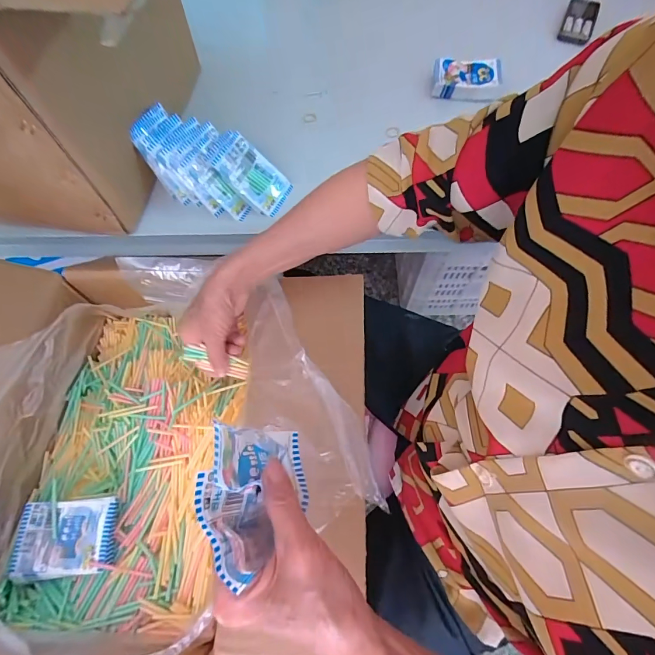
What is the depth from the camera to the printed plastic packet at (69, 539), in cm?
39.3
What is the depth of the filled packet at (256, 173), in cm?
52.1
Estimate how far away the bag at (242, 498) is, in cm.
23.2
